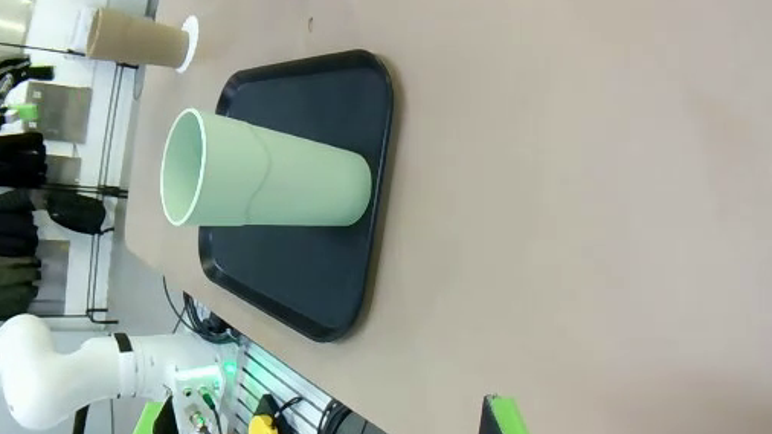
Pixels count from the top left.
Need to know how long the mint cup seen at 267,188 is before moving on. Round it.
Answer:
I'd say 0.17 m.
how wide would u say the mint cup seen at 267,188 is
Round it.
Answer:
0.07 m or so.
